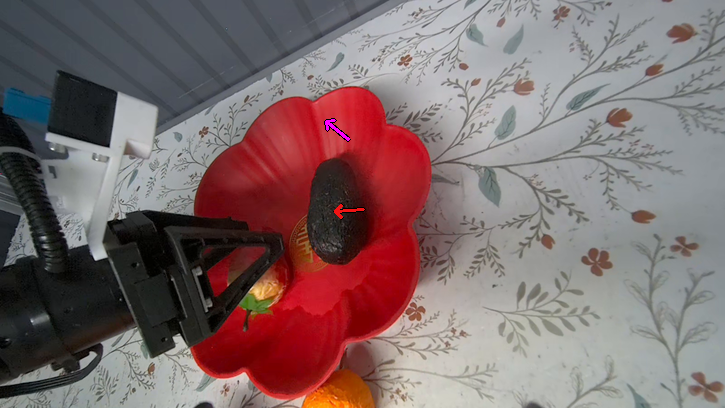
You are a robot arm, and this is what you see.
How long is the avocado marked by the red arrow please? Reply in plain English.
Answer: Based on the photo, the length of the avocado marked by the red arrow is estimated at 88 millimeters.
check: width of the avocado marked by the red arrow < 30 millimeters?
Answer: Nope.
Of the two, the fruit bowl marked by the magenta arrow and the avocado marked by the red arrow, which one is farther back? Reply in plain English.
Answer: Of the fruit bowl marked by the magenta arrow and the avocado marked by the red arrow, the more remote from the camera is the fruit bowl.
